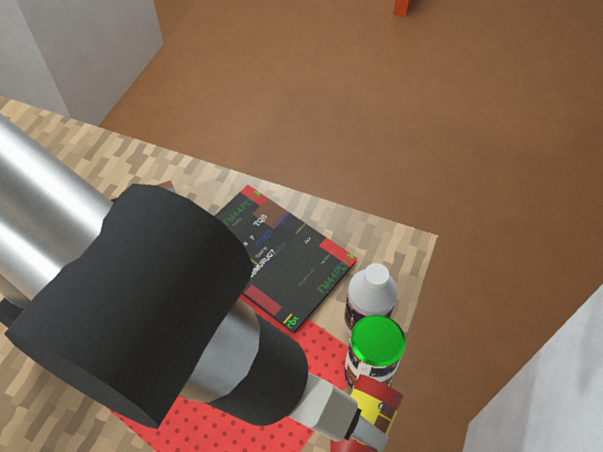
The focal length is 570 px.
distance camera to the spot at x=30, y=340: 27 centimeters.
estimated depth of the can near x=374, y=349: 67 centimeters.
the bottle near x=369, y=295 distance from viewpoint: 72 centimeters.
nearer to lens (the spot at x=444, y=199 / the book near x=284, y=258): The book near x=284, y=258.
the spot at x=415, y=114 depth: 218 centimeters.
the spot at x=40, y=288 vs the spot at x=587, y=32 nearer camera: The spot at x=40, y=288.
